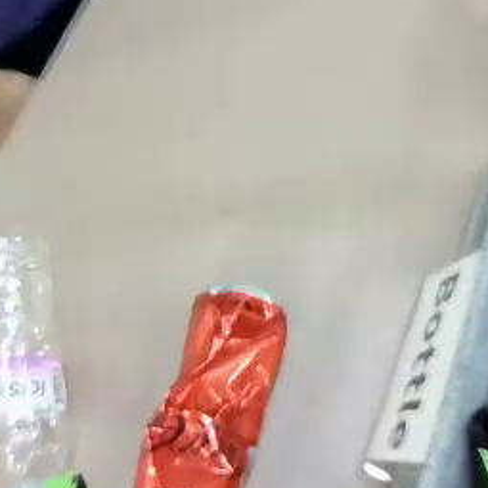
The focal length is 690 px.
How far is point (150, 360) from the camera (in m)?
0.406
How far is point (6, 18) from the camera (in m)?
0.546
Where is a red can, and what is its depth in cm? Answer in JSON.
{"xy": [211, 410], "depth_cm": 34.4}
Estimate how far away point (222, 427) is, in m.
0.343
